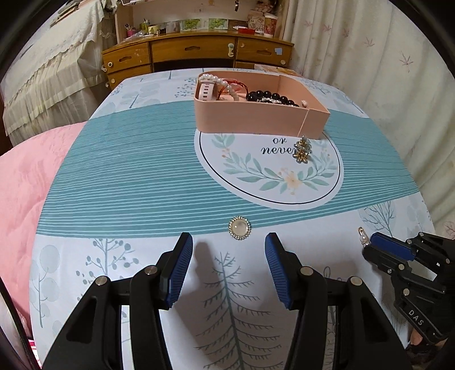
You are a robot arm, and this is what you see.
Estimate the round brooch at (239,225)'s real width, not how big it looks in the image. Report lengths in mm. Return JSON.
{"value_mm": 19}
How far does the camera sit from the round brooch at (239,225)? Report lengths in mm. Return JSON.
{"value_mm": 143}
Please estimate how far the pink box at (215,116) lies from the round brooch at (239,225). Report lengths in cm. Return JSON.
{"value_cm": 13.1}
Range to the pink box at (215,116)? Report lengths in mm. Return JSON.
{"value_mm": 194}
